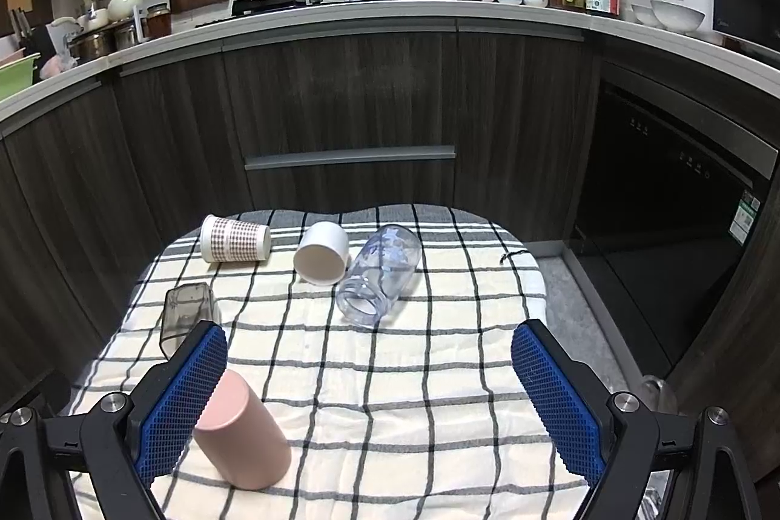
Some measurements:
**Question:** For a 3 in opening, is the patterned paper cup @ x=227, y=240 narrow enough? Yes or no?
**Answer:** Yes

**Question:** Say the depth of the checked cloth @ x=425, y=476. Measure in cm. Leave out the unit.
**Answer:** 26.5

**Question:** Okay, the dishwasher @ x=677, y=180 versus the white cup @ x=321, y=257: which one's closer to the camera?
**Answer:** white cup

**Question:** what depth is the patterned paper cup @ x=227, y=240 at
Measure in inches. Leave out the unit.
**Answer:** 19.9

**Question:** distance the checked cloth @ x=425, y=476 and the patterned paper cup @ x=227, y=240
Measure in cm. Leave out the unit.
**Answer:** 39.6

